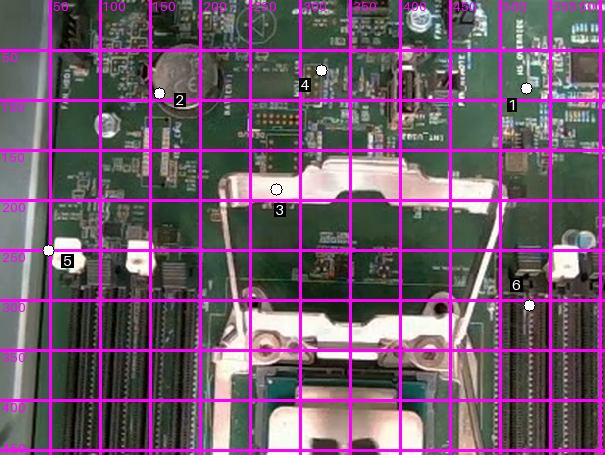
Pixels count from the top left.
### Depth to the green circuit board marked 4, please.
18.8 cm

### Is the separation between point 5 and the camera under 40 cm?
Yes

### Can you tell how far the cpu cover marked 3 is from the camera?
13.2 cm

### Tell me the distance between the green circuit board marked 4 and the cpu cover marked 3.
7.0 cm

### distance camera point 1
18.7 cm

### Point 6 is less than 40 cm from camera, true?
Yes

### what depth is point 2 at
18.3 cm

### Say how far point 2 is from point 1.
11.1 cm

